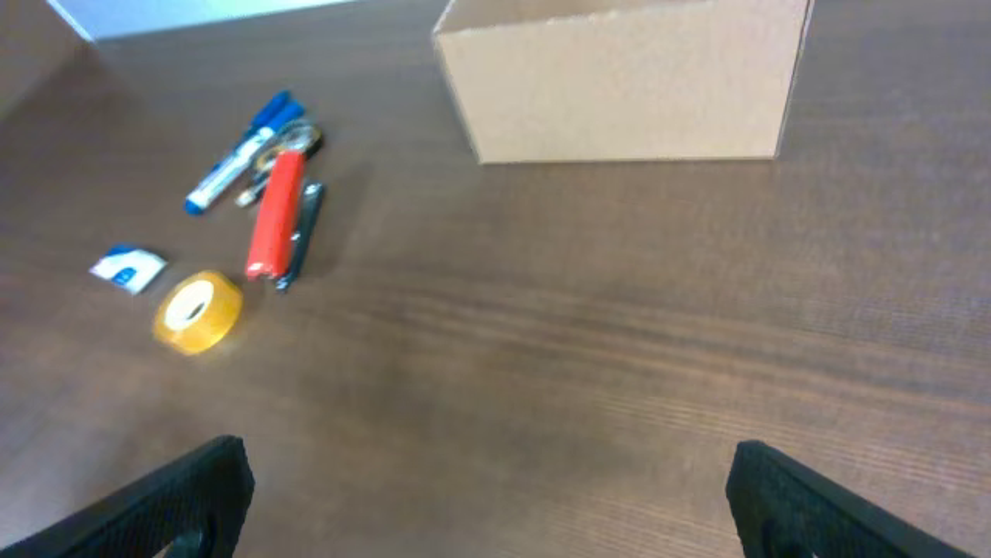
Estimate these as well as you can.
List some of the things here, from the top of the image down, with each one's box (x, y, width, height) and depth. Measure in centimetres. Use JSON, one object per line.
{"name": "cardboard box", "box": [434, 0, 377, 163], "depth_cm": 29.5}
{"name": "blue and white marker", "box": [184, 91, 121, 124], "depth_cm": 47.4}
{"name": "red box cutter", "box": [245, 150, 60, 129], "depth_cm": 33.9}
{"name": "black pen", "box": [276, 183, 49, 110], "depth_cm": 39.9}
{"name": "small white blue packet", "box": [90, 245, 77, 49], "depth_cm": 39.2}
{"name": "yellow tape roll", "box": [153, 271, 90, 84], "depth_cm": 33.9}

